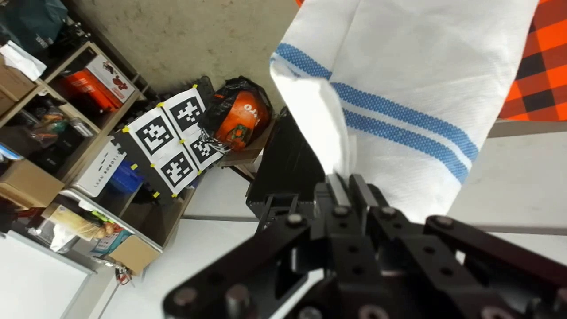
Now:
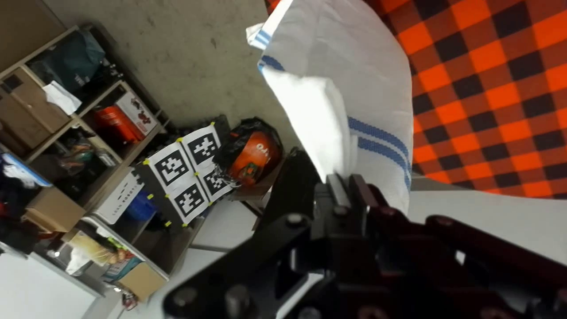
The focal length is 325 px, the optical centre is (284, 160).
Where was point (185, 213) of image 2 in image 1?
[173, 183]
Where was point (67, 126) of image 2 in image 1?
[33, 93]
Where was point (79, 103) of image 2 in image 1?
[44, 66]
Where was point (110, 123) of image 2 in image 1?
[82, 90]
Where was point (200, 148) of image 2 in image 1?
[184, 114]
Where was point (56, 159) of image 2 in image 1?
[25, 130]
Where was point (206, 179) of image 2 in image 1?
[193, 146]
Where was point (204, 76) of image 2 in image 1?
[181, 31]
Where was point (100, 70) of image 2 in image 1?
[64, 30]
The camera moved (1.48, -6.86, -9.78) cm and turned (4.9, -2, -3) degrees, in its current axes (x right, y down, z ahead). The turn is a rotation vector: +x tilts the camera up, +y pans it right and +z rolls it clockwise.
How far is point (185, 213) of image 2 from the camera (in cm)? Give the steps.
Match in image 1: (173, 183)
Lens distortion: small
Without the rotation = (173, 183) rotated by (-4.9, 2, 3) degrees = (183, 205)
Disparity in y = 205 - 213 = -8 px, too small to triangulate
Estimated depth ~ 218.9 cm
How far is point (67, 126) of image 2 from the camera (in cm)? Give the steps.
Match in image 1: (33, 93)
Lens distortion: small
Without the rotation = (33, 93) rotated by (-4.9, 2, 3) degrees = (57, 111)
Disparity in y = 111 - 126 = -15 px
Pixels from centre = 111 - 160 = -49 px
Depth = (focal length * move down - pixels from centre * move ahead) / disparity = (325 * (-6.86) - (-49) * (-9.78)) / (-15) = (-2229.5 - 479.22) / (-15) = -2708.72 / (-15) = 180.6 cm
